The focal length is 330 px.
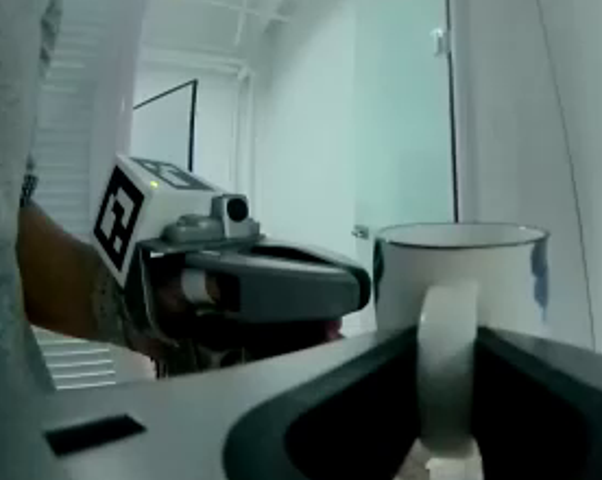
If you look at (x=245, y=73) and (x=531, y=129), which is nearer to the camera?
(x=531, y=129)

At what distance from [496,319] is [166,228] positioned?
0.661ft

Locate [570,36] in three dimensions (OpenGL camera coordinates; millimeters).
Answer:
(811, 646, -663)

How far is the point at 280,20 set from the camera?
3.460 metres

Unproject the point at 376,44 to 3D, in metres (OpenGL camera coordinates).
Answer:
(0.307, 0.950, -1.420)

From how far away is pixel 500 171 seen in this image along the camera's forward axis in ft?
3.110

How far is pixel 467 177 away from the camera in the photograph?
93.5 centimetres

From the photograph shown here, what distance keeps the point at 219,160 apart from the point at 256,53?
1.471m

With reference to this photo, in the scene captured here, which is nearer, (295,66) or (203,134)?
(295,66)

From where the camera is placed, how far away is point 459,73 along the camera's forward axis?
2.892 ft

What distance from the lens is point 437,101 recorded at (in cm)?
98.4

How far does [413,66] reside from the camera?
3.610 ft

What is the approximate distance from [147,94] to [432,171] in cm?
426.3

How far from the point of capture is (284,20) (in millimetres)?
3389

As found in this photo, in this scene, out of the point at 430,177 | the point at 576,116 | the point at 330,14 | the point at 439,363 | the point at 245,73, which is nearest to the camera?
the point at 439,363

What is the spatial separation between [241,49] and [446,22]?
12.723 feet

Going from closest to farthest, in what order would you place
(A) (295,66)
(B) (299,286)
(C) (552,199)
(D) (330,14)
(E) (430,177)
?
(B) (299,286)
(C) (552,199)
(E) (430,177)
(D) (330,14)
(A) (295,66)

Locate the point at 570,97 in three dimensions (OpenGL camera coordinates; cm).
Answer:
(81.4, 43.4, -71.7)

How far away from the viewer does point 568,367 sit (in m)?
0.065

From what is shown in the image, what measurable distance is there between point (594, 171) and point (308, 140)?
2442mm

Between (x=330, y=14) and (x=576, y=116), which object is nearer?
(x=576, y=116)

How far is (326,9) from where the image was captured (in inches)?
99.68

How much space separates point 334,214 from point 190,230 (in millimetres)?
2348
